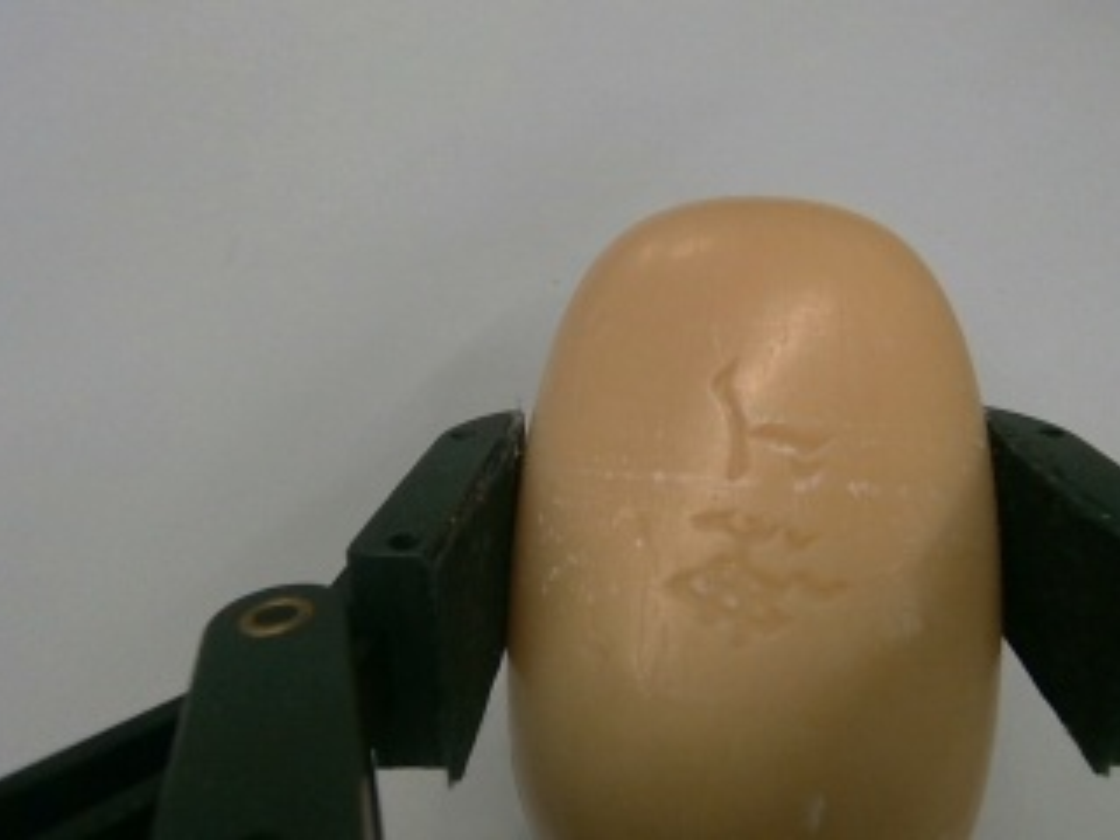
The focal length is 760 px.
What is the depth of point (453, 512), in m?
0.075
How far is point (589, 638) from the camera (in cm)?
7.7
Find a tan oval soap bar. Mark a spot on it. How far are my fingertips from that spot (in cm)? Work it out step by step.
Where the fingertips would meet: pixel (730, 470), depth: about 11.4 cm
Tan oval soap bar: pixel (754, 596), depth: about 7.5 cm
Forward = object depth - fingertip depth = 7.5 - 11.4 = -3.9 cm
Right of the fingertips: about -0.1 cm
Down from the fingertips: about 1.0 cm
Total distance = sqrt(forward^2 + right^2 + down^2) = sqrt((-3.9)^2 + (-0.1)^2 + 1.0^2) = 4.0 cm
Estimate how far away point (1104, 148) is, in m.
0.195
